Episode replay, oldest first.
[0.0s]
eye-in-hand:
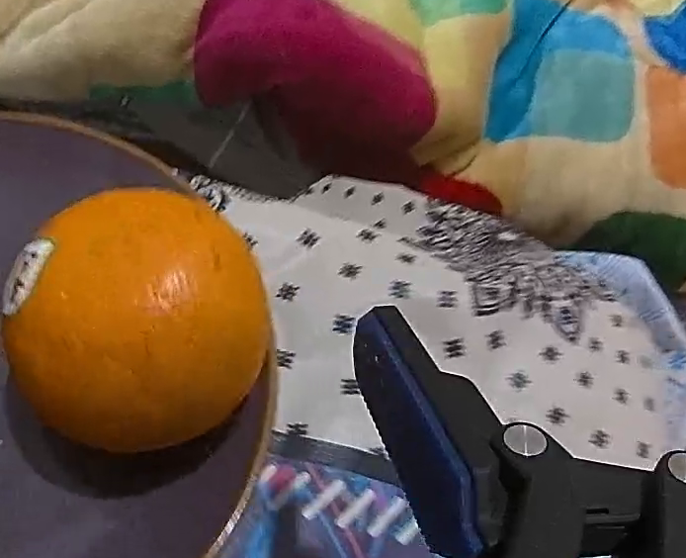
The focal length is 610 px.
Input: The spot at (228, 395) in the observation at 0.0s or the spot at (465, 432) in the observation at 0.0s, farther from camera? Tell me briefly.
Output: the spot at (228, 395) in the observation at 0.0s
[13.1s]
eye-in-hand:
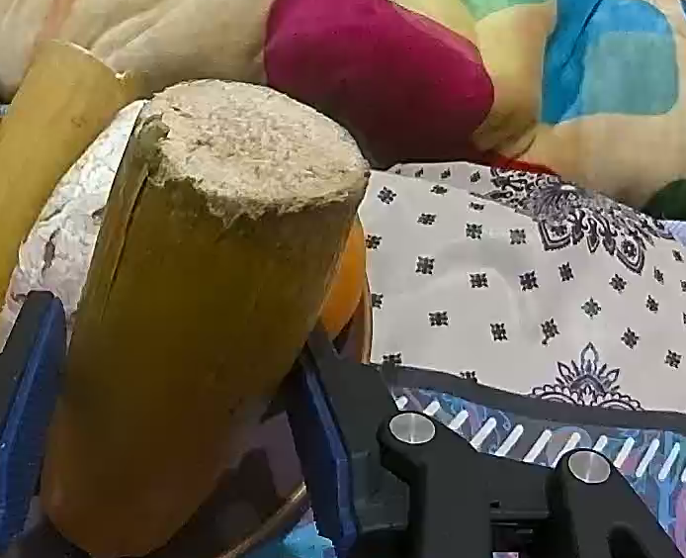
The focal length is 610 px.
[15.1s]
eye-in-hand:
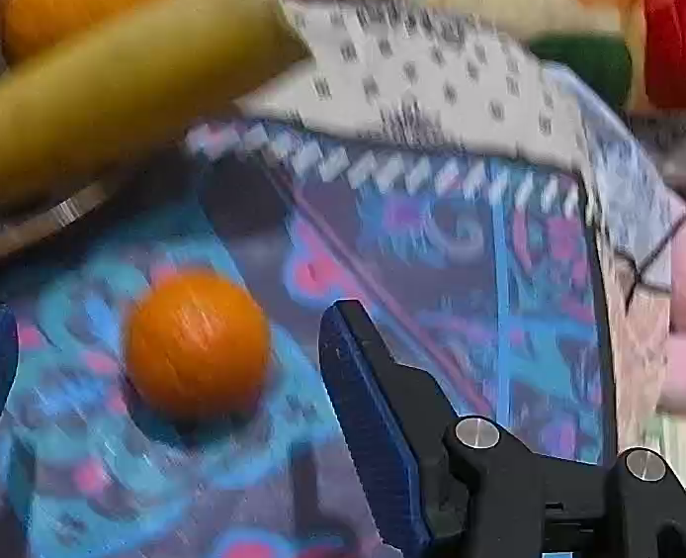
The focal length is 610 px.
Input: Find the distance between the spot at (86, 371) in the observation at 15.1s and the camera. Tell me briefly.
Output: The camera is 152 mm from the spot at (86, 371) in the observation at 15.1s.
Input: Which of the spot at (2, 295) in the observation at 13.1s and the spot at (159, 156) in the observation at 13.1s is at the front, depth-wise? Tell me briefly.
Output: The spot at (159, 156) in the observation at 13.1s is in front.
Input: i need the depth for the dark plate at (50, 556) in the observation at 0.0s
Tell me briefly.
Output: I'd say 133 mm.
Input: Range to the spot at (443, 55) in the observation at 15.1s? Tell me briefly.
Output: It's about 245 mm away.
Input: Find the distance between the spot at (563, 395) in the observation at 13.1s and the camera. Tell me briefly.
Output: I'd say 193 mm.
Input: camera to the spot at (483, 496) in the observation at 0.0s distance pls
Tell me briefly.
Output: It's about 79 mm away.
